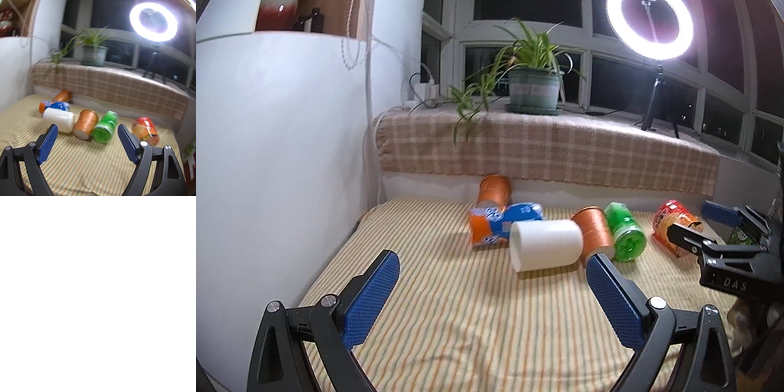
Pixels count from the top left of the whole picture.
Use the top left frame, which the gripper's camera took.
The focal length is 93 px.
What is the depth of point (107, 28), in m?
0.856
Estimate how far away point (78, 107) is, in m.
0.454
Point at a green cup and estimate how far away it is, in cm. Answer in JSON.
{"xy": [105, 129], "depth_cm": 24.9}
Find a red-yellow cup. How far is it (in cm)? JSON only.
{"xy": [144, 129], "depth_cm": 23.0}
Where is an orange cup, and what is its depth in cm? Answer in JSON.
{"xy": [86, 126], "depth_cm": 26.7}
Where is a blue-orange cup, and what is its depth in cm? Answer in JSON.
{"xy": [53, 105], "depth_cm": 33.9}
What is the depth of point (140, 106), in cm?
36.1
